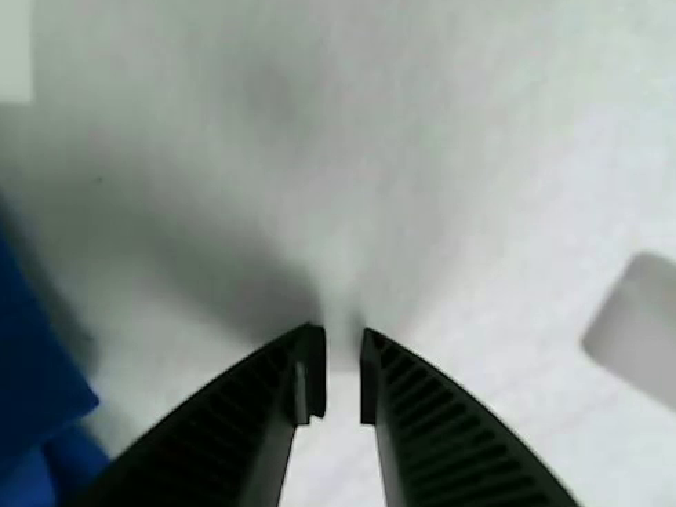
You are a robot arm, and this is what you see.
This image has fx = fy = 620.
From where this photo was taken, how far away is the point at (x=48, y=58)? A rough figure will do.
~4 in.
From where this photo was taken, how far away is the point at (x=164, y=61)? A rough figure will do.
~4 in.
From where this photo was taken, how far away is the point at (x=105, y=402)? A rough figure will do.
~5 in.
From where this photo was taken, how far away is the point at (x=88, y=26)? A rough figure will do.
~4 in.
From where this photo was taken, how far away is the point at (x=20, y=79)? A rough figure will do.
~4 in.
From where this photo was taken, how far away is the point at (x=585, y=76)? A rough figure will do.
~5 in.
